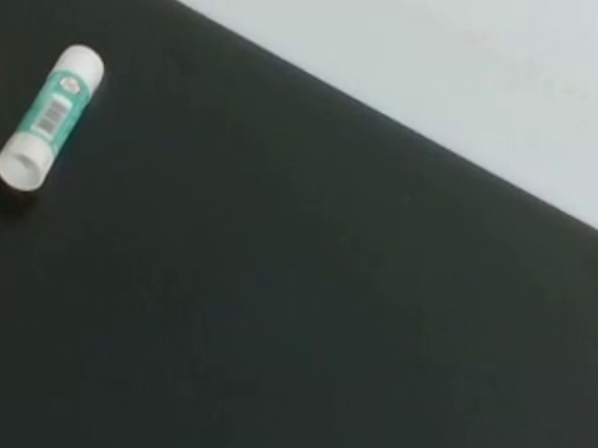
### Find the distance between the surface at (154,34) and the camera. [m]
0.621 metres.

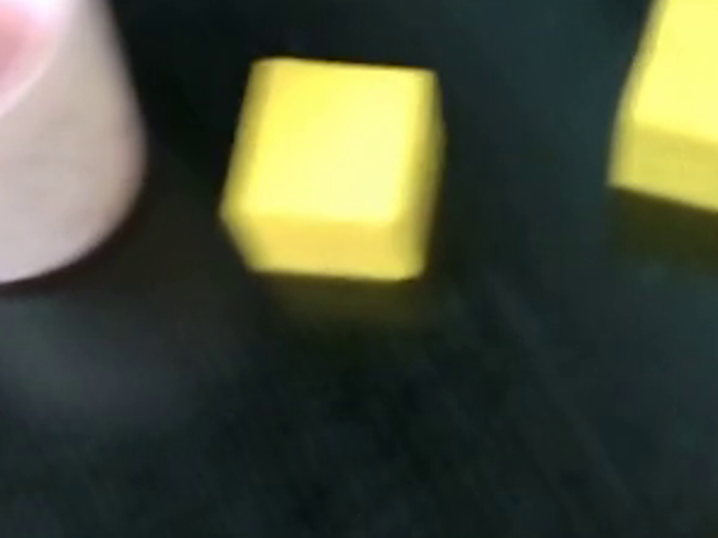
### Find the distance between the surface at (422,439) and the camera. [m]
0.329 metres.

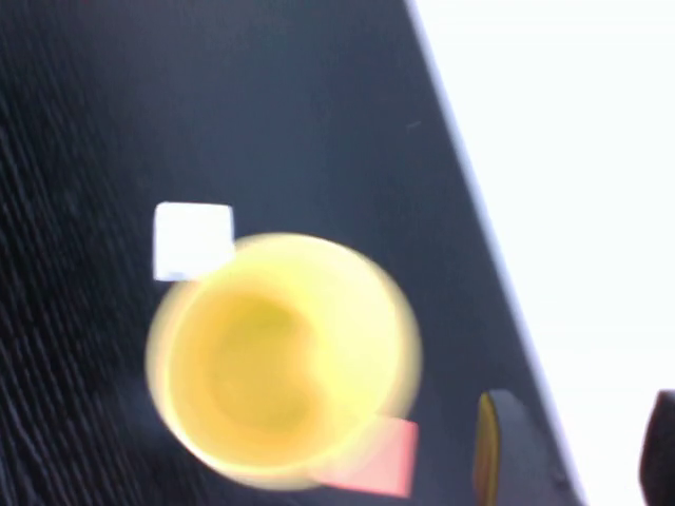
### Find the distance between the surface at (281,85) and the camera. [m]
0.355 metres.

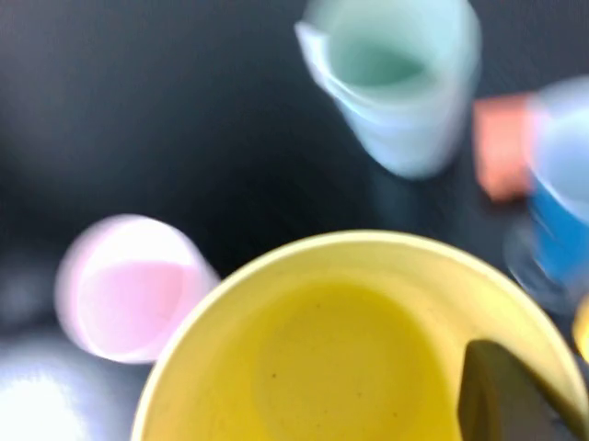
### Find the distance between the surface at (487,72) and the camera. [m]
0.367 metres.

